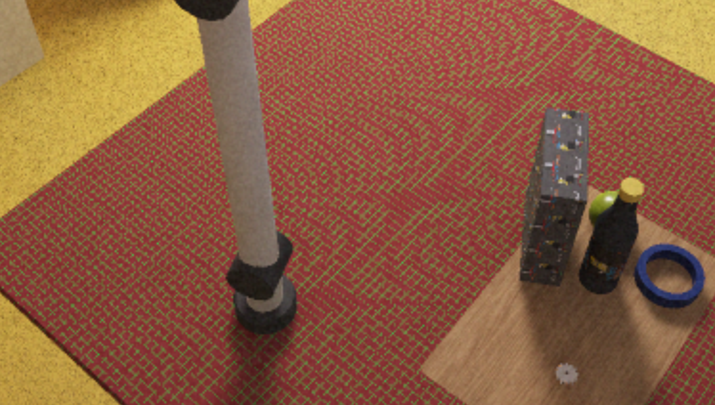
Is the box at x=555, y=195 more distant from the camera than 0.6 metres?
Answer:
Yes.
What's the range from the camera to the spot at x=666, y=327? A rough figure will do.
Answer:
1.4 metres.
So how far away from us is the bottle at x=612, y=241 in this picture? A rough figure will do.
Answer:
1.3 metres.
